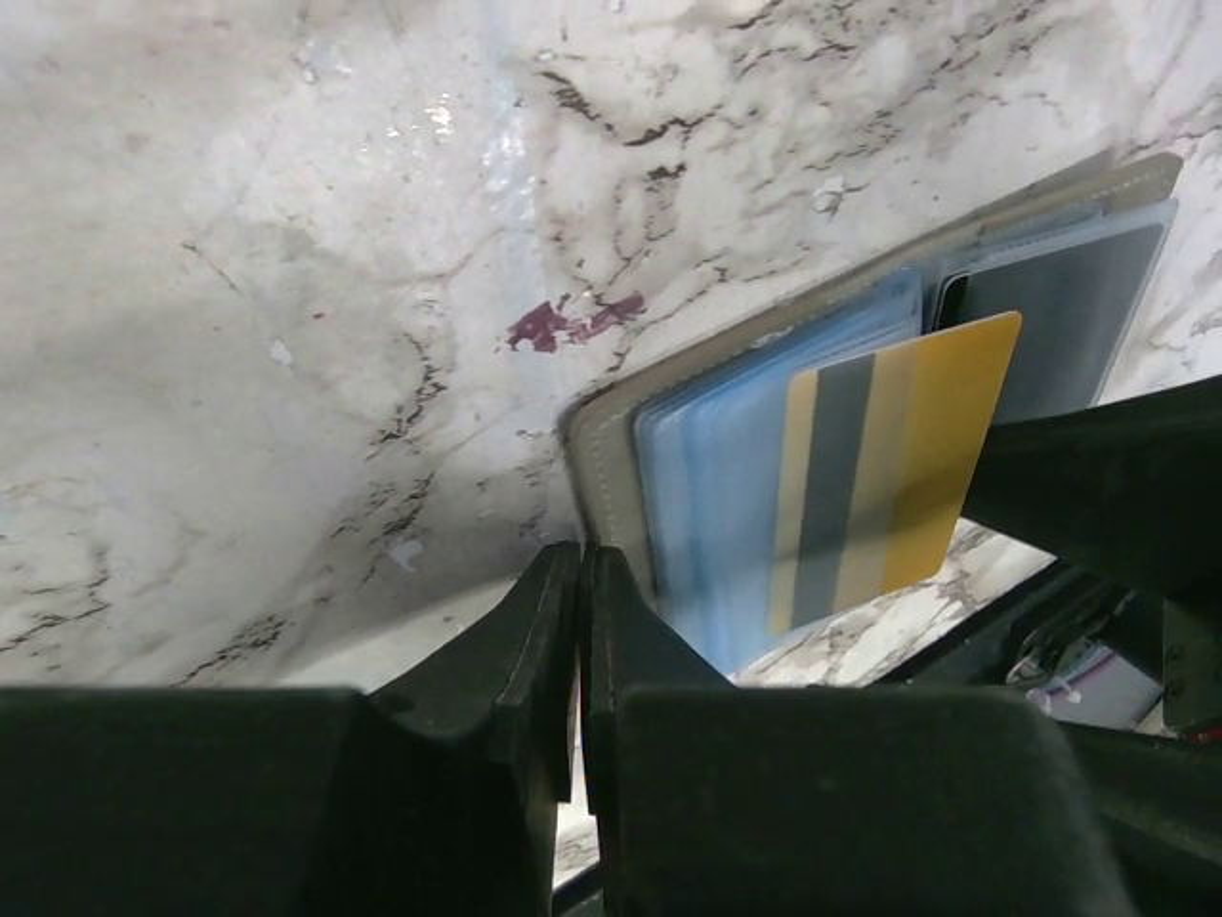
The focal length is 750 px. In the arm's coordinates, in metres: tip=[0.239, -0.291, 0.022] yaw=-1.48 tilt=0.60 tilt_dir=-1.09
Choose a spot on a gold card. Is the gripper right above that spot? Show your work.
Gold card: pixel (884, 425)
Going straight down, the gripper lands at: (565, 541)
Gap right in the picture ≈ 0.067 m
Gap up in the picture ≈ 0.016 m
Picture right, in the arm's axes = (cos(yaw), sin(yaw)) = (cos(-1.48), sin(-1.48)) = (0.091, -0.996)
Picture up, in the arm's axes = (-sin(yaw), cos(yaw)) = (0.996, 0.091)
Move = gap right × picture right + gap up × picture up = 0.067 × (0.091, -0.996) + 0.016 × (0.996, 0.091) = (0.022, -0.065) m
Target = tip + move = (0.239, -0.291) + (0.022, -0.065) = (0.261, -0.356) m
Distance to move = √(0.022² + (-0.065)²) = 0.069 m
Lined up (within 0.02 m)? 0.069 ≥ 0.02, so no
